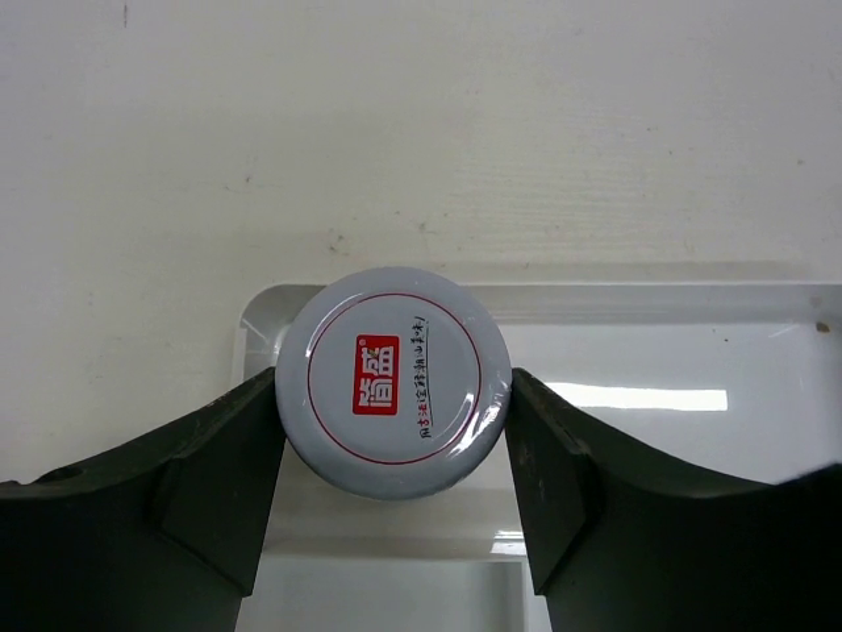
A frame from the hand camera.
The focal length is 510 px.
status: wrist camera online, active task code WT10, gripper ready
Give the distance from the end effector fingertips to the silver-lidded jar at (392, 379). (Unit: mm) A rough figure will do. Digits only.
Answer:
21
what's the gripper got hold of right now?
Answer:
a jar with a silver-grey lid
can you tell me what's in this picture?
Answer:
two black gripper fingers are holding a round, grey-lidded jar with a red and white label on top, above a white tray on a pale surface.
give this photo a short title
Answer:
gripper holding a jar over a white tray
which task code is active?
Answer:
the active task code is WT10.
